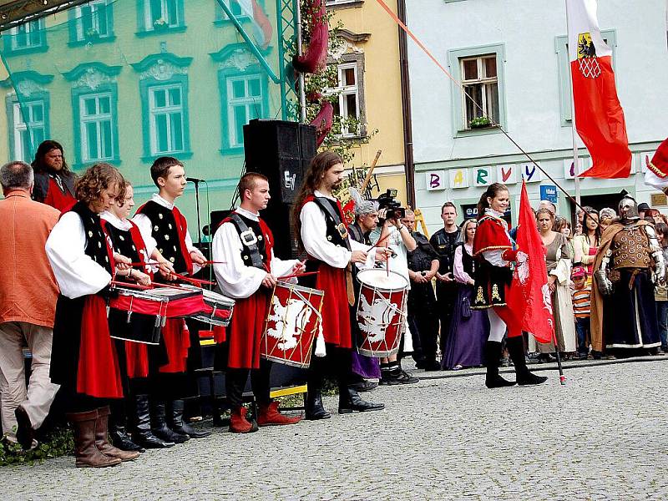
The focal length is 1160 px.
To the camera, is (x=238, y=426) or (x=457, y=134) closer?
(x=238, y=426)

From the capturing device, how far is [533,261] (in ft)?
33.5

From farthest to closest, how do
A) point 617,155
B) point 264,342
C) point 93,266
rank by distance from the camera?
point 617,155 → point 264,342 → point 93,266

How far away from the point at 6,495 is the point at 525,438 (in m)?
2.97

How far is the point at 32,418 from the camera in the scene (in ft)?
23.7

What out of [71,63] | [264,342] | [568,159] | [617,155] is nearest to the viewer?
[264,342]

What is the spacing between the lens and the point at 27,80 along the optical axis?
12.2m

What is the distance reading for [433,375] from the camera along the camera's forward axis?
12.5 metres

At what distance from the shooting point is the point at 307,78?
1573 centimetres

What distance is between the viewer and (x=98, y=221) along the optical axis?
6820 mm

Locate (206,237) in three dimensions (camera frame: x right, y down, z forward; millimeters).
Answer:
(-1424, -145, 13016)

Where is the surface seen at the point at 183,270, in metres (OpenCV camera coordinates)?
(-1.03, 0.13, 7.96)

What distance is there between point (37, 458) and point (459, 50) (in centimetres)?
1984

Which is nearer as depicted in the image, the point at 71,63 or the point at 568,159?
the point at 71,63

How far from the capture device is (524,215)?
1022 cm

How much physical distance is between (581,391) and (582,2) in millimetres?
9305

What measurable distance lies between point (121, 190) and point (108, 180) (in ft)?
0.38

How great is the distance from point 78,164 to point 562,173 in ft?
46.9

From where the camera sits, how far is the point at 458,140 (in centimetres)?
2583

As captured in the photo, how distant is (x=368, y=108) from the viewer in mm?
26391

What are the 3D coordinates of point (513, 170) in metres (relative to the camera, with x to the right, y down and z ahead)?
(3.88, -1.73, 25.23)

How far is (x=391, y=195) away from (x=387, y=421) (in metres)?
4.49

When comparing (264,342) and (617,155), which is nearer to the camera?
(264,342)
